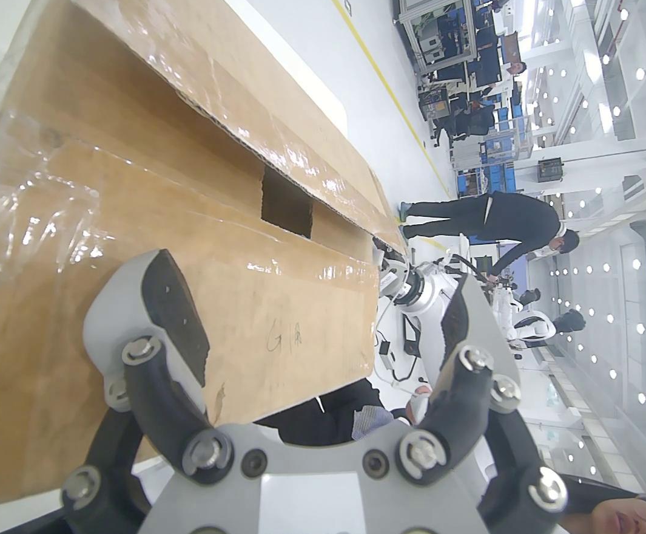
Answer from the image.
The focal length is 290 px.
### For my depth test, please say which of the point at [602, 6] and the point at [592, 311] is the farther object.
point at [592, 311]

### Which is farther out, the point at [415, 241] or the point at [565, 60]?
point at [565, 60]

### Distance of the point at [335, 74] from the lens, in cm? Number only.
208

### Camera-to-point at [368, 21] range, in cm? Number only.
272

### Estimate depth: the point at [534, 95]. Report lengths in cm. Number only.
644

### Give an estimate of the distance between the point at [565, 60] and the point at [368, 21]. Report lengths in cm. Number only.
613

